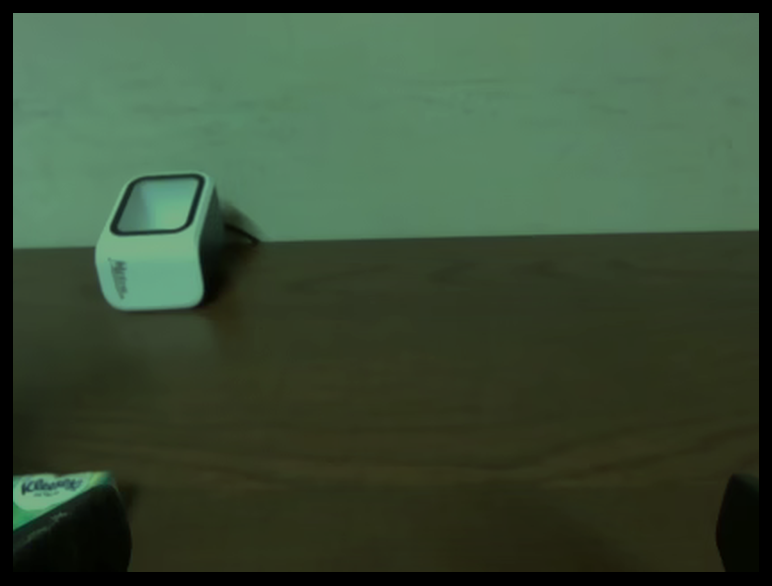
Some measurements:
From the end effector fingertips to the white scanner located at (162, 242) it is 437 mm.
